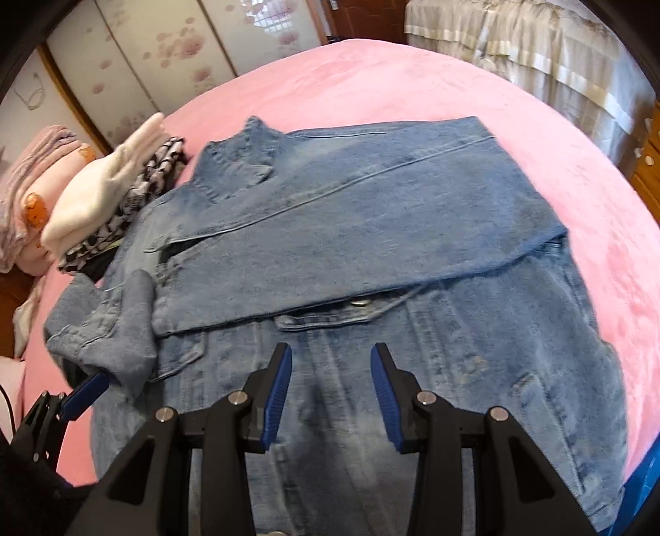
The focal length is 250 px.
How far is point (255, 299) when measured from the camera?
0.191 m

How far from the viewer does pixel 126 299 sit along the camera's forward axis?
0.713ft

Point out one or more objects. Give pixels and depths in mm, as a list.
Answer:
- pink bed [413,83]: 343 mm
- blue denim jacket [454,351]: 141 mm

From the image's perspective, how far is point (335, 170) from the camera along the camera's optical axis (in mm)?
251

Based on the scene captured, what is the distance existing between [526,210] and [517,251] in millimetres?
44

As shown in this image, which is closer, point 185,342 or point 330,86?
point 185,342

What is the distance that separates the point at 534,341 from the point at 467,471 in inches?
3.71

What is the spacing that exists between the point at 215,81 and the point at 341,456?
2.250 metres

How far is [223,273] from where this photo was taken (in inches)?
8.46

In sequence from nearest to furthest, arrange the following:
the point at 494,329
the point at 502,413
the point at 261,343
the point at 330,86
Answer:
the point at 502,413
the point at 494,329
the point at 261,343
the point at 330,86

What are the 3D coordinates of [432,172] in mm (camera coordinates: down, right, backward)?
(-108, 97, -213)

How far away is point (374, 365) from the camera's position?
108 mm

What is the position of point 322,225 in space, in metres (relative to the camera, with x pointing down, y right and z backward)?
(-0.052, -0.008, -0.217)

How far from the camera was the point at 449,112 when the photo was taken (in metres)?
0.266

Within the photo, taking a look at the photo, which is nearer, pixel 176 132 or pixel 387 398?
pixel 387 398

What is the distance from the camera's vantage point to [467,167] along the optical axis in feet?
0.657

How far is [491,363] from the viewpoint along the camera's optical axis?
12.9 centimetres

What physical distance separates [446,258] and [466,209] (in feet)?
0.174
